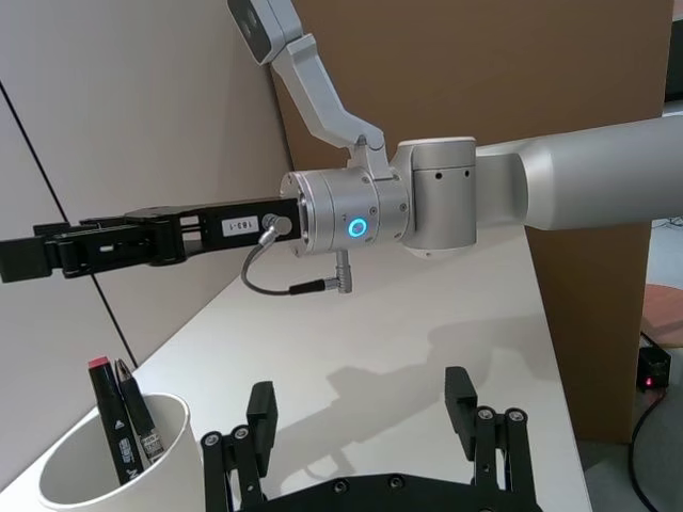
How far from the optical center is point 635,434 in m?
0.938

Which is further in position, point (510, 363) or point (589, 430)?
point (589, 430)

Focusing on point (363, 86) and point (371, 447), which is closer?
point (371, 447)

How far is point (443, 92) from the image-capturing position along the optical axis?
2.338 ft

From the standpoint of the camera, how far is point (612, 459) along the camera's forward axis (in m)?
0.890

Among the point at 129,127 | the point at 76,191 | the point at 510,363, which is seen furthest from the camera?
the point at 129,127

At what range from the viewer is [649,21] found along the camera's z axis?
586mm

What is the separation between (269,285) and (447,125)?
1.351 ft

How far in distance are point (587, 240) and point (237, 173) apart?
0.639 metres

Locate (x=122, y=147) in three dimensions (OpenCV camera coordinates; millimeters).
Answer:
(-281, -128, 529)

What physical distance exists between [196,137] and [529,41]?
53.7 centimetres

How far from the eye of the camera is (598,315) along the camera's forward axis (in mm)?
797

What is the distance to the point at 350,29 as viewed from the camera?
2.361 feet

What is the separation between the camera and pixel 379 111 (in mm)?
760

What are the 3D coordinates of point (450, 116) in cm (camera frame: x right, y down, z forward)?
(18.5, -22.8, 72.5)

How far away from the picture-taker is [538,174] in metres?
0.284

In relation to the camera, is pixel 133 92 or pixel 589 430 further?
pixel 589 430

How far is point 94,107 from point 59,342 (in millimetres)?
272

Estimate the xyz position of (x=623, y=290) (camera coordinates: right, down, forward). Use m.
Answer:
(0.511, 0.076, 0.762)

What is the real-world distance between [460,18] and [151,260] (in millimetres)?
646

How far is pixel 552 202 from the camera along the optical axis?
0.282 meters

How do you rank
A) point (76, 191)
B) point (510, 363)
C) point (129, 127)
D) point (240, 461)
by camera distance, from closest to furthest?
point (240, 461)
point (510, 363)
point (76, 191)
point (129, 127)

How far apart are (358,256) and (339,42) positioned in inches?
14.86
